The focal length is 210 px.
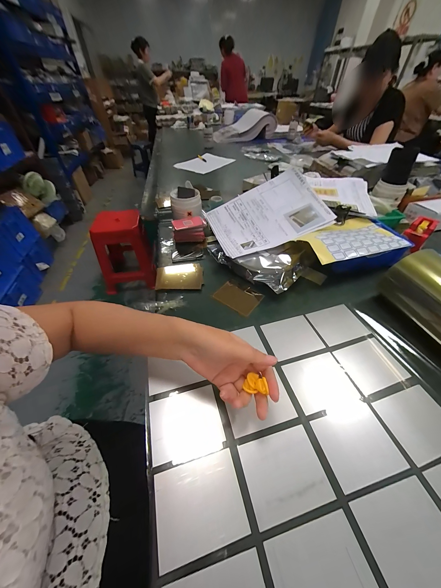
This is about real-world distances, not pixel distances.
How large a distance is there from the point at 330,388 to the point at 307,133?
157.2cm

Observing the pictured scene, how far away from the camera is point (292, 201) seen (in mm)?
557

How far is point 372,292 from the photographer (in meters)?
0.475

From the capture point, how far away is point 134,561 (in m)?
0.273

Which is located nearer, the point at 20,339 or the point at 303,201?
the point at 20,339

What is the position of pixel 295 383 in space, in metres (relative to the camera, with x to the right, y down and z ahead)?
(0.124, 0.149, 0.340)

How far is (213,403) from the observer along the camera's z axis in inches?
12.66

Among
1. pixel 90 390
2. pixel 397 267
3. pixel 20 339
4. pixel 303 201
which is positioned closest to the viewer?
pixel 20 339

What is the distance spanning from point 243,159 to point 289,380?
1235 mm

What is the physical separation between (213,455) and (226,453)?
17 mm

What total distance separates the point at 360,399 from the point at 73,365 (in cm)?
131.7

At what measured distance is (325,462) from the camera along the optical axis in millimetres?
274

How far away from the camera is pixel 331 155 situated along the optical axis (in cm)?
88.9

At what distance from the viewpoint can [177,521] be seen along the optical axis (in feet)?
0.773

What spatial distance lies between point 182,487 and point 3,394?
22.4 centimetres

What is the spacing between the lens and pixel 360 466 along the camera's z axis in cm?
26.8

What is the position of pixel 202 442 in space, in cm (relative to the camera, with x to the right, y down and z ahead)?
(-2.6, 20.8, 28.7)

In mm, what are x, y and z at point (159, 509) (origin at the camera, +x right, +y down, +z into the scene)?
(-71, 253, 241)

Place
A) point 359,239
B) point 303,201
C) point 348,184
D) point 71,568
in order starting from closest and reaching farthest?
1. point 71,568
2. point 359,239
3. point 303,201
4. point 348,184

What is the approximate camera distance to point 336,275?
1.692 feet

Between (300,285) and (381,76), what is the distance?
1407 mm

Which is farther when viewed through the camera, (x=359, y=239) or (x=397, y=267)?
(x=359, y=239)

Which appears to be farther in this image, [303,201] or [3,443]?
[303,201]
